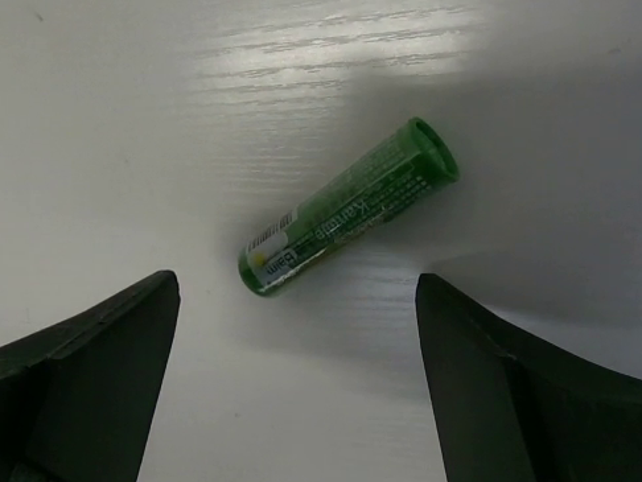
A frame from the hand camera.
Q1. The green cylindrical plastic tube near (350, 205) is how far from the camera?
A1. It's roughly 13.1 centimetres from the lens.

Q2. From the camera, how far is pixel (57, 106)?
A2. It's about 16.8 centimetres away.

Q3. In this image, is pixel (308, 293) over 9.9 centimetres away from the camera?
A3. yes

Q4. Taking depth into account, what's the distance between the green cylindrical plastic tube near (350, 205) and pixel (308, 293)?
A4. Roughly 4.4 centimetres.

